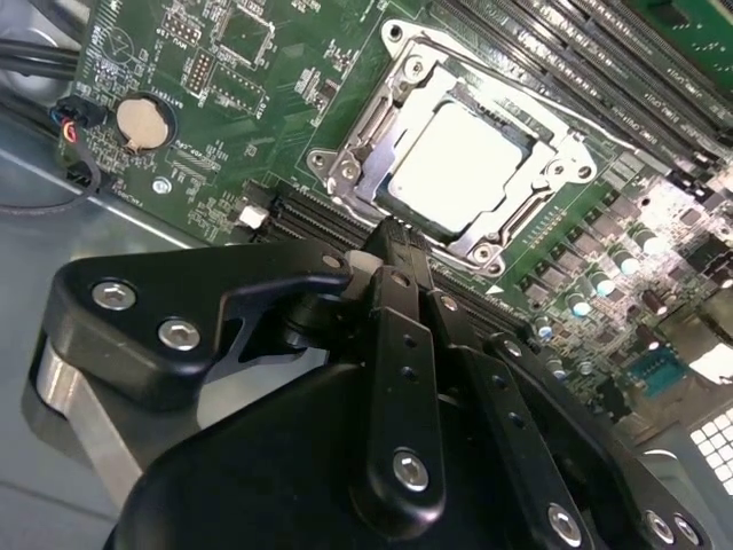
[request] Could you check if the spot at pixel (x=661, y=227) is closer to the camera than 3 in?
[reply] No
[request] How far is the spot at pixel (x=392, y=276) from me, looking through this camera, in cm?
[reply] 12 cm
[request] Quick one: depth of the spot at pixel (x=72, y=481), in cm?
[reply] 11 cm
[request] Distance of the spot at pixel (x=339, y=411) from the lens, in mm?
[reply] 76 mm
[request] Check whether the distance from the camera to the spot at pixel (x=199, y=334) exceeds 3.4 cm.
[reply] Yes
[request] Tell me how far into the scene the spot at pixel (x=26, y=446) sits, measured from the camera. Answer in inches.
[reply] 4 in
